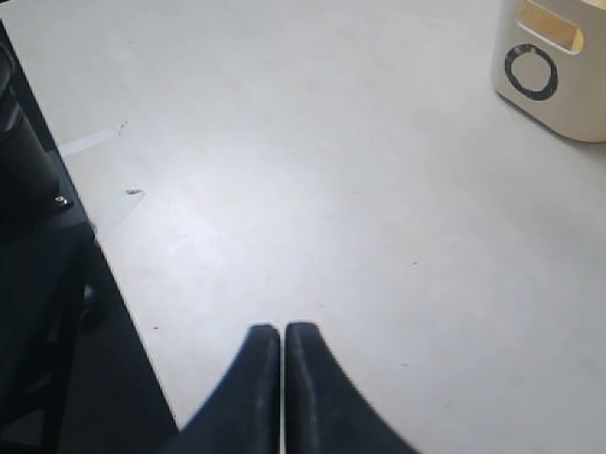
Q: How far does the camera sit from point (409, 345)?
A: 17.7 in from the camera.
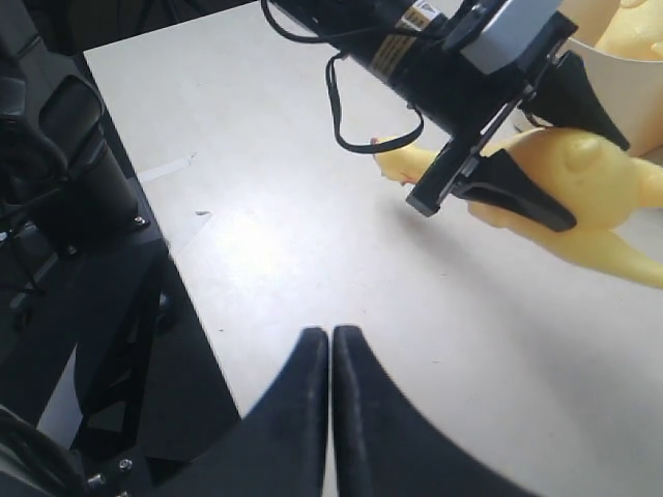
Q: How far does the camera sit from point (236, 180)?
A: 24.1 in from the camera.
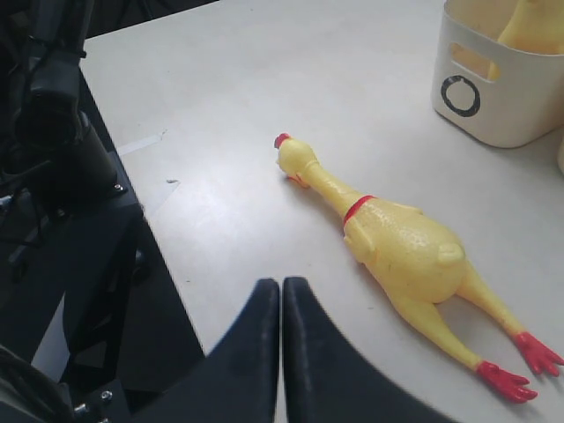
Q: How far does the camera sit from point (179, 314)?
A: 19.3 in from the camera.
